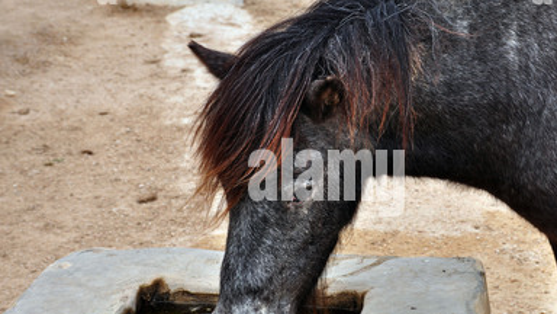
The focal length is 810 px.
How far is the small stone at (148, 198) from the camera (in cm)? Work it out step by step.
Endpoints: (136, 201), (157, 194)
Real span ≈ 14.9 cm
Apparent span = √((157 - 136)² + (201 - 194)²) = 22 px
Depth = focal length × real span / apparent span = 810 × 14.9 / 22 = 548.6 cm
